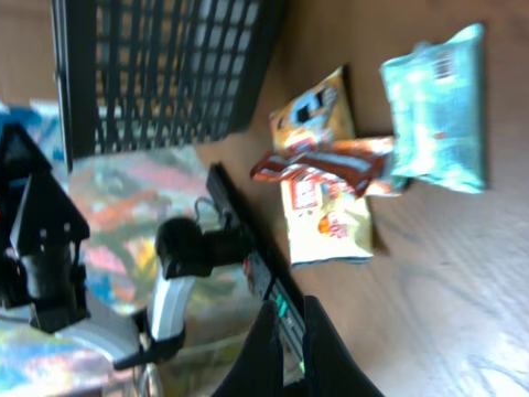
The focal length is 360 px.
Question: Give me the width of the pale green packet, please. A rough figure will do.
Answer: ~76 mm

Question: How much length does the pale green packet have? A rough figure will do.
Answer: ~117 mm

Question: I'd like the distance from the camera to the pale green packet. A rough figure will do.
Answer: ~293 mm

